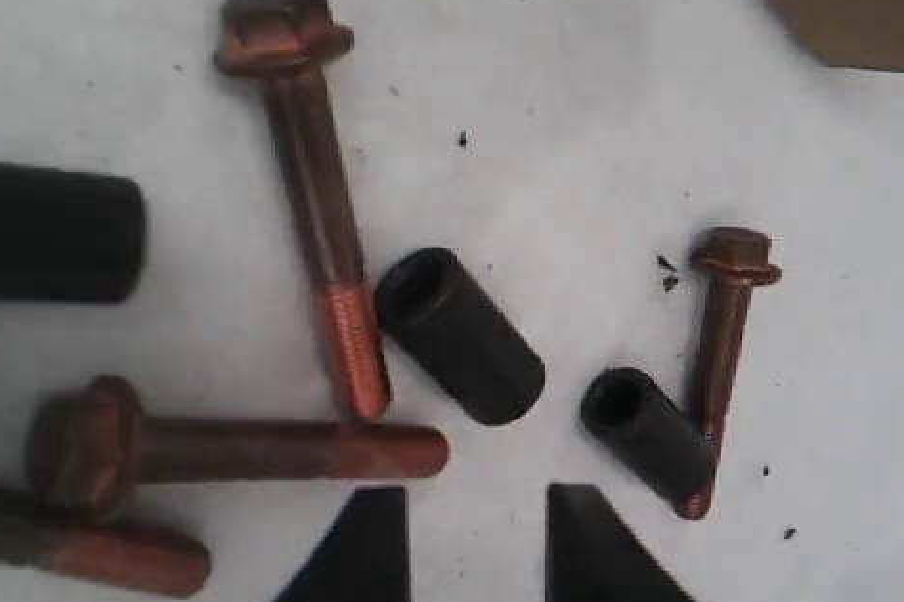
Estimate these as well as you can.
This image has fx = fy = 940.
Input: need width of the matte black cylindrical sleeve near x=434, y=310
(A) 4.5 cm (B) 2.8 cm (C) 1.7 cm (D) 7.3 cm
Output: C
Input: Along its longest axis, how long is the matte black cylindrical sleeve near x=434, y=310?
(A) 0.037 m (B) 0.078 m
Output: A
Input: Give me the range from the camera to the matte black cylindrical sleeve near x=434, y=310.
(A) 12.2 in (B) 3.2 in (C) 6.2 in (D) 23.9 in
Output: C
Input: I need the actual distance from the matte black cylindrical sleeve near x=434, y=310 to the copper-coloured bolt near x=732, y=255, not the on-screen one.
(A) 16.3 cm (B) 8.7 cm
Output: B
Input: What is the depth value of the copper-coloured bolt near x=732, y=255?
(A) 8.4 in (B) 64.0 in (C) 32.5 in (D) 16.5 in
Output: A
